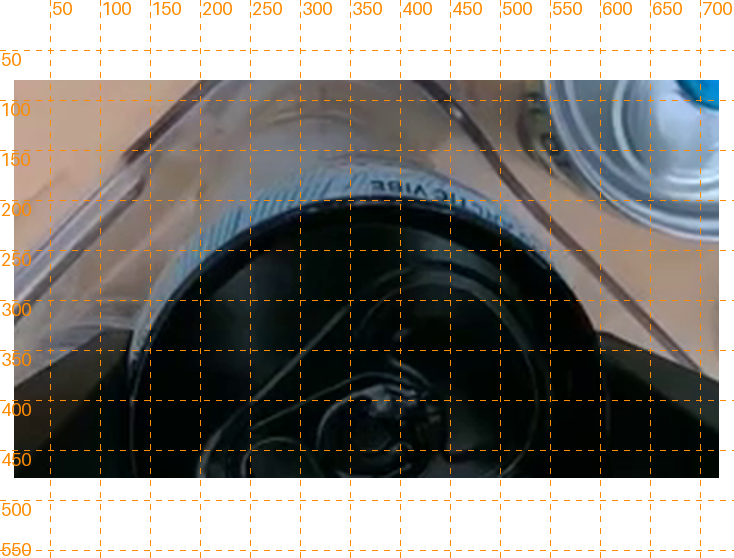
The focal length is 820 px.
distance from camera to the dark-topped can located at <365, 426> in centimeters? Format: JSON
{"value_cm": 9}

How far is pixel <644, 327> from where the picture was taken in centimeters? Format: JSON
{"value_cm": 26}

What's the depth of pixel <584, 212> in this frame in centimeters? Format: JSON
{"value_cm": 25}

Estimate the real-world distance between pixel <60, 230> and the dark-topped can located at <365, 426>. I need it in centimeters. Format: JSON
{"value_cm": 19}

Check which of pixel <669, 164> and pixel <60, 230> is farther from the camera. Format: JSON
{"value": "pixel <60, 230>"}

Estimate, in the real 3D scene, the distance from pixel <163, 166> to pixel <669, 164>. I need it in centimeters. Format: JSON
{"value_cm": 17}

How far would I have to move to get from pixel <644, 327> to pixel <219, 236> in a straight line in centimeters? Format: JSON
{"value_cm": 20}

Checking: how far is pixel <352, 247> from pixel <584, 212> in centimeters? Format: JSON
{"value_cm": 18}

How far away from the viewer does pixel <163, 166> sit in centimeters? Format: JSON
{"value_cm": 24}

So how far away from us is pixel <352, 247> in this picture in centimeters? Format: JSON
{"value_cm": 9}

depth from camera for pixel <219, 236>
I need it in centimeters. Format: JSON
{"value_cm": 9}

